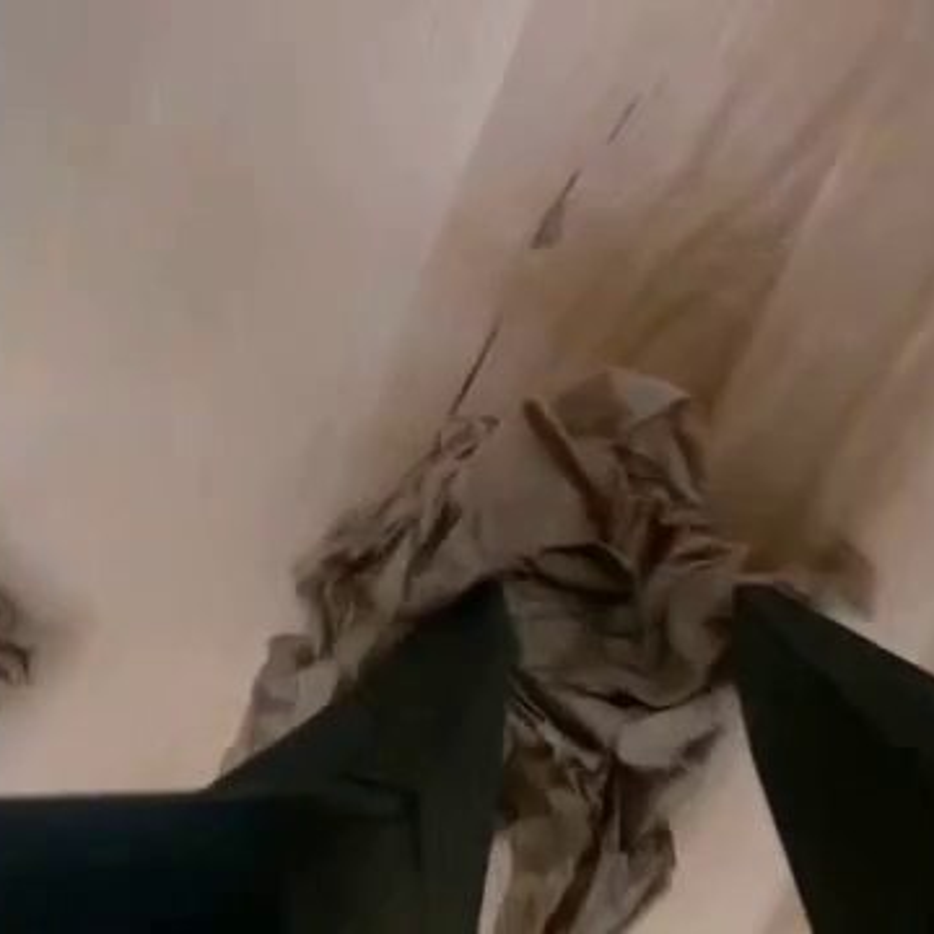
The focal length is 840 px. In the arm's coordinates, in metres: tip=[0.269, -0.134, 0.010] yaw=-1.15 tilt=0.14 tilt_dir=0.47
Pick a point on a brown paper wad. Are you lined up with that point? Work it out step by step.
Brown paper wad: pixel (585, 561)
Spot straight below the gripper: (629, 621)
Gap right in the image ≈ -0.005 m
Gap up in the image ≈ 0.008 m
Image right, in the arm's axes = (cos(yaw), sin(yaw)) = (cos(-1.15), sin(-1.15)) = (0.408, -0.913)
Image up, in the arm's axes = (-sin(yaw), cos(yaw)) = (0.913, 0.408)
Move = gap right * image right + gap up * image up = -0.005 * (0.408, -0.913) + 0.008 * (0.913, 0.408) = (0.005, 0.008) m
Goal = tip + move = (0.269, -0.134) + (0.005, 0.008) = (0.274, -0.126) m
Length of the move = sqrt(0.005^2 + 0.008^2) = 0.009 m
Lined up (within 0.02 m)? 0.009 < 0.02, so yes
